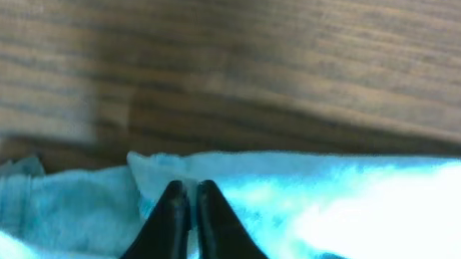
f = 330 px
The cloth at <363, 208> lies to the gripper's right.
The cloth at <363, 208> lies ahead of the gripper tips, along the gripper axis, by 38 millimeters.
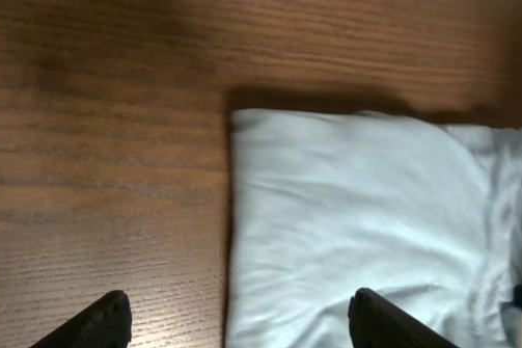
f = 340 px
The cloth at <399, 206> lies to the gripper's right.
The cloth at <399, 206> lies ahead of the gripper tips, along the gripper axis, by 153 millimeters.
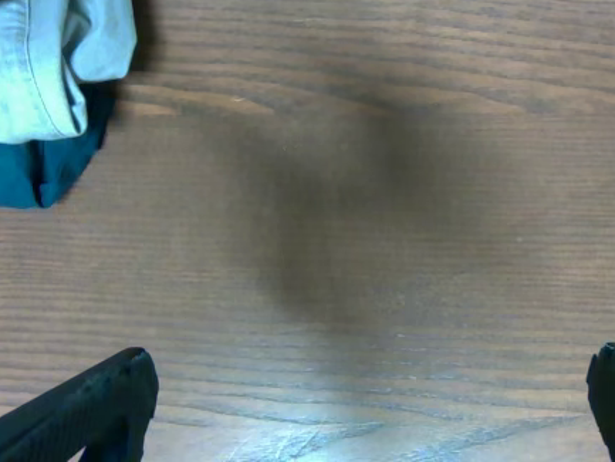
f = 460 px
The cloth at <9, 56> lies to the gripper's left.
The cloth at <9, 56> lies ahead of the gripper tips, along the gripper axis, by 161 millimeters.
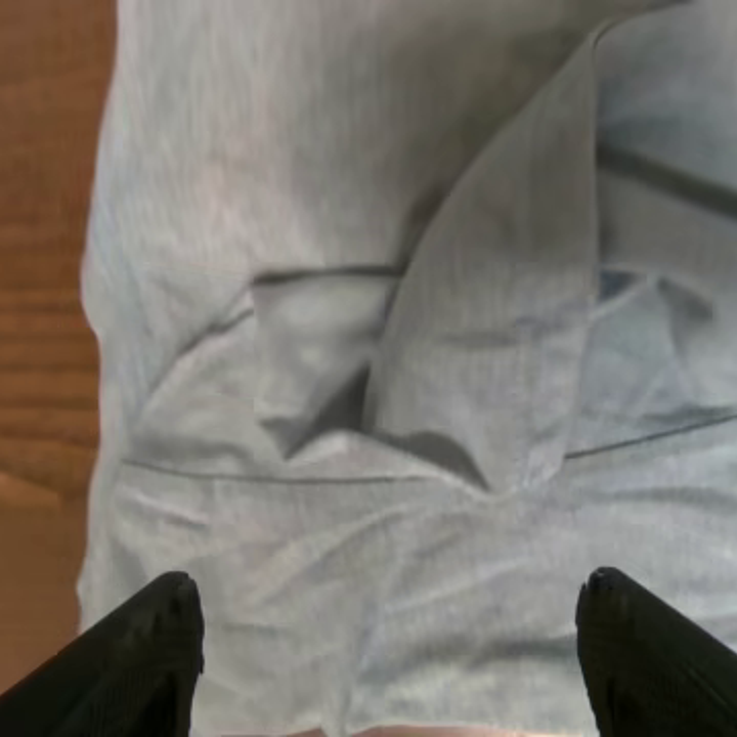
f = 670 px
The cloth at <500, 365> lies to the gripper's right.
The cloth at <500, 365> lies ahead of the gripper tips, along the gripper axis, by 104 millimeters.
